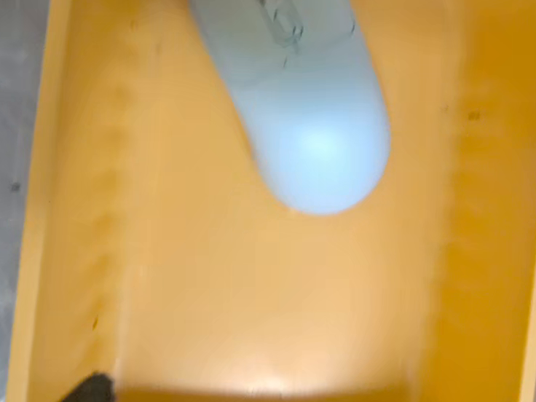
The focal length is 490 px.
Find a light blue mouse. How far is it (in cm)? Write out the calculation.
Position in the image: (269, 4)
Edges: (231, 97), (363, 41)
Apparent span = sqrt((363 - 231)**2 + (97 - 41)**2) = 143 px
True span ~ 5.3 cm
Distance = focal length * true span / apparent span = 490 * 5.3 / 143 = 18.2 cm
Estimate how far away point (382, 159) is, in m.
0.20
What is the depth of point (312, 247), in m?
0.21
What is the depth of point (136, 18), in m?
0.19
